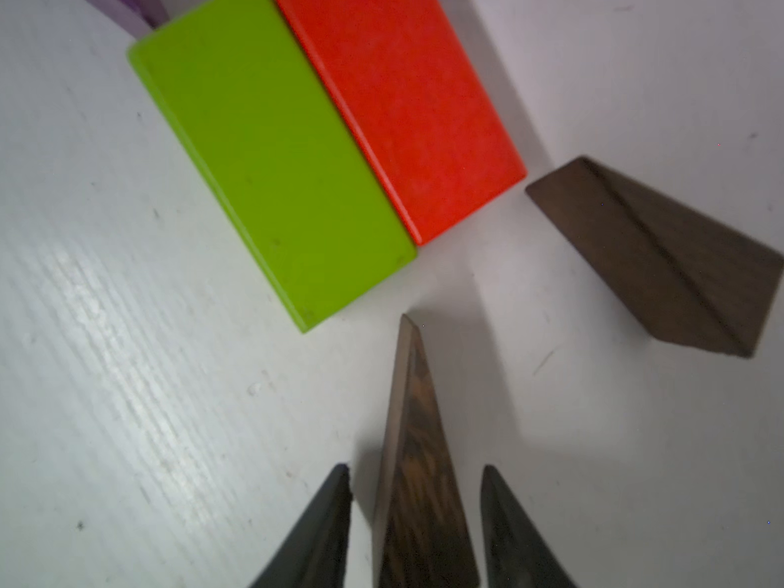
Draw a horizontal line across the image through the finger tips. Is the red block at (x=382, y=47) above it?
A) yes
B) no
A) yes
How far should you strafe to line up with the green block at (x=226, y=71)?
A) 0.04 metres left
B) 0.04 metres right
A) 0.04 metres left
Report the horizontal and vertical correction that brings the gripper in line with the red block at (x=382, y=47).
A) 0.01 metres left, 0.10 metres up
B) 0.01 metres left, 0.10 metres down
A) 0.01 metres left, 0.10 metres up
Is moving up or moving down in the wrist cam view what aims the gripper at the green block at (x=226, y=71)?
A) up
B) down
A) up
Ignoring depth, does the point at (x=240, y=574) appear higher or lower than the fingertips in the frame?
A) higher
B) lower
B) lower
